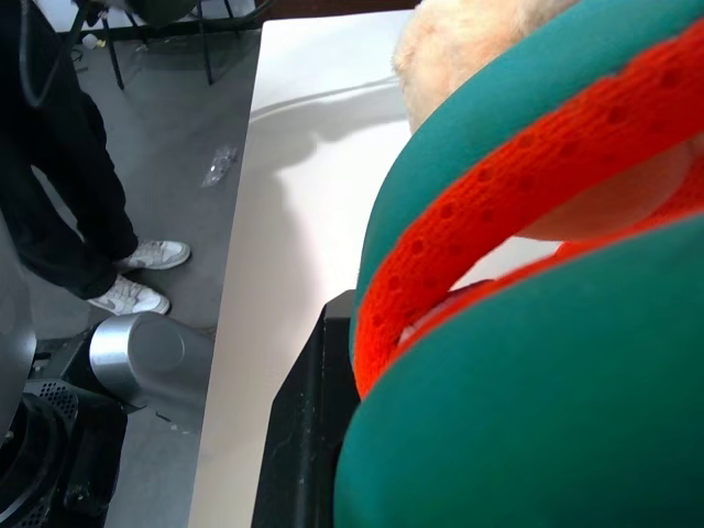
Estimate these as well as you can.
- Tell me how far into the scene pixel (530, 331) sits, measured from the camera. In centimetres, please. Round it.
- Estimated at 5 centimetres.
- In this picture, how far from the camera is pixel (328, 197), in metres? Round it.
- 0.37 metres or so.
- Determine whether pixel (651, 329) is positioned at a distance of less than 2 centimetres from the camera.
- no
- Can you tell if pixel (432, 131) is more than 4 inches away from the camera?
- no
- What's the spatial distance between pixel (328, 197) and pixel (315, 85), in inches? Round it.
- Close to 7 inches.
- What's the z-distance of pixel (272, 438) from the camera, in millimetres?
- 68 millimetres.
